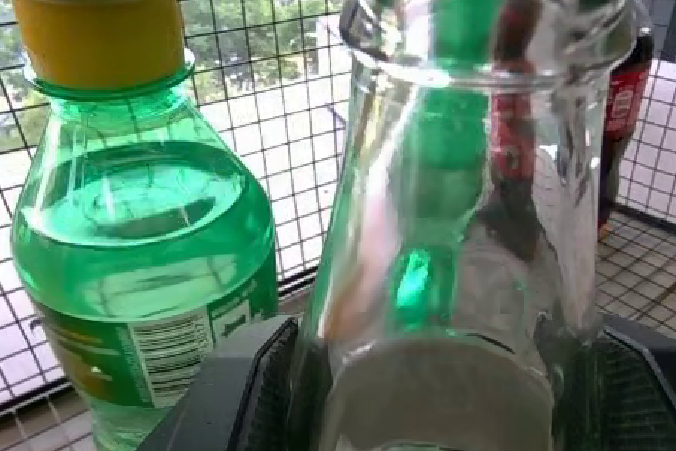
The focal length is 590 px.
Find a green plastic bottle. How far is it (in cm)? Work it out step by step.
Location: (141, 262)
Edge pixels: (14, 255), (234, 154)
Size in pixels = √((234 - 14)² + (255 - 154)²) = 242 px
Physical size ≈ 5.4 cm
Distance = focal length · physical size / size in pixels = 590 · 5.4 / 242 = 13.2 cm
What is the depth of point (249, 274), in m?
0.141
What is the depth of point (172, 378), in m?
0.137
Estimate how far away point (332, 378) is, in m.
0.076
